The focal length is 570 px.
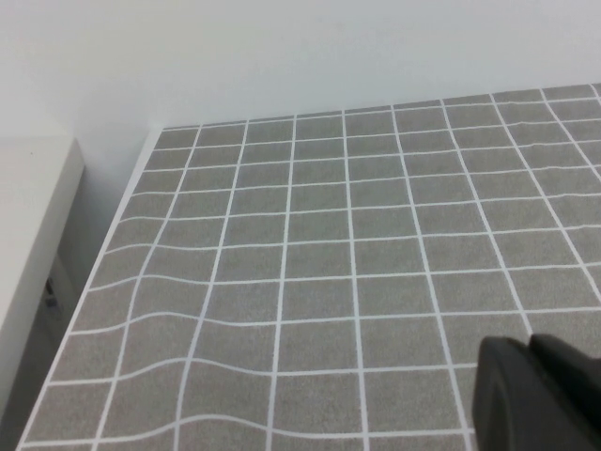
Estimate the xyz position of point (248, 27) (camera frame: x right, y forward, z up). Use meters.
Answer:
(-0.047, 0.547, 0.197)

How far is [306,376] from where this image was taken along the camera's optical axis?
342 mm

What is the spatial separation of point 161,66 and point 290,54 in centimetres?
13.1

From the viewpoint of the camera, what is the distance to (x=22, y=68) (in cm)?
57.4

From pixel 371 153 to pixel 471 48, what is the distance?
0.489 feet

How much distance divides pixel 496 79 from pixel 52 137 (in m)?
0.481

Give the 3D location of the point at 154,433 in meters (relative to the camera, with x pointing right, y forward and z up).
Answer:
(-0.081, 0.325, -0.114)

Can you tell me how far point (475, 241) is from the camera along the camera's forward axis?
419mm

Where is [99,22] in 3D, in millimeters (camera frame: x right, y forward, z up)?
(-188, 545, 201)

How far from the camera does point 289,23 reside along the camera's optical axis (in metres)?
0.542

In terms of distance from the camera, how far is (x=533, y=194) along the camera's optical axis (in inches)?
18.17

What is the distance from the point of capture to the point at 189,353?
0.365 meters

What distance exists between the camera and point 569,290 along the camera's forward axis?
0.370 m

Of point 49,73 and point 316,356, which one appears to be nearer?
point 316,356

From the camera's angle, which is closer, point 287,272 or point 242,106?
point 287,272

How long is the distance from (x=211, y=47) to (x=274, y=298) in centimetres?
29.0

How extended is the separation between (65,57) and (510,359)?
1.886 ft

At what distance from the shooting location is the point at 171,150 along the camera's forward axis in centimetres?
57.9

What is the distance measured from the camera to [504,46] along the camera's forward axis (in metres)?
0.559
